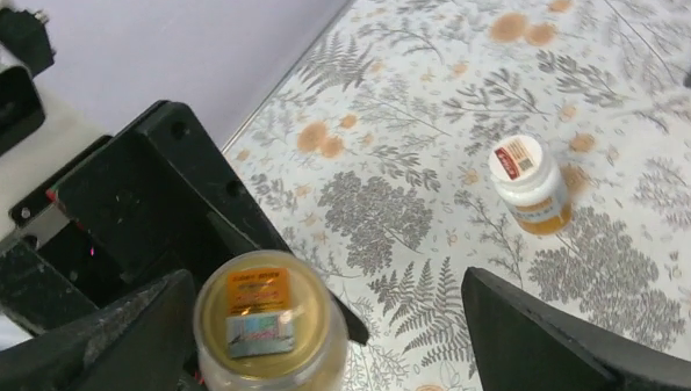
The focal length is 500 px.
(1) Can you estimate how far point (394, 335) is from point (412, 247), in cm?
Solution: about 9.1 centimeters
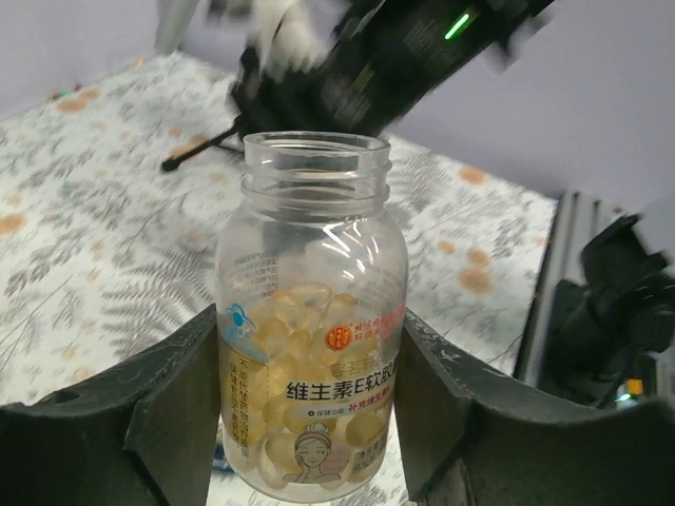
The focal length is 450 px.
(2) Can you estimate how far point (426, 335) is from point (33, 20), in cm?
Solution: about 73.3 centimeters
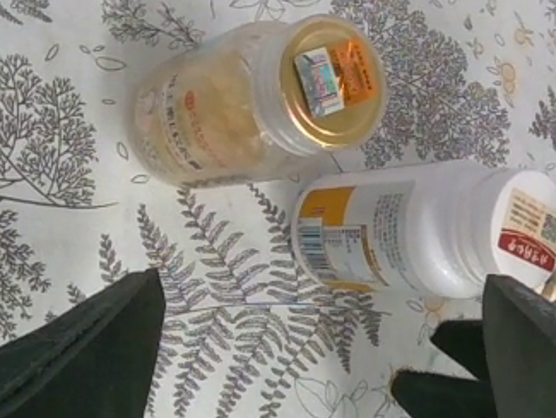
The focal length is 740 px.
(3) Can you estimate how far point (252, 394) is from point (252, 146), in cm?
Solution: about 12.3 centimeters
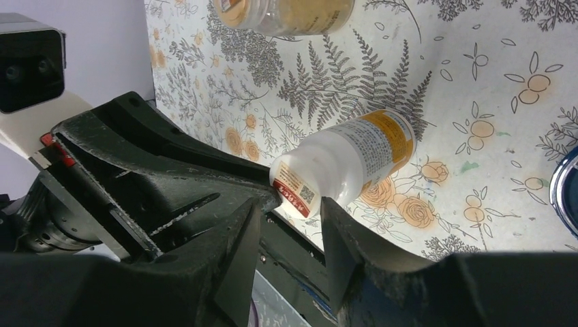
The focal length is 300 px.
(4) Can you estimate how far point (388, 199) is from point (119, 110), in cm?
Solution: about 21.2 centimeters
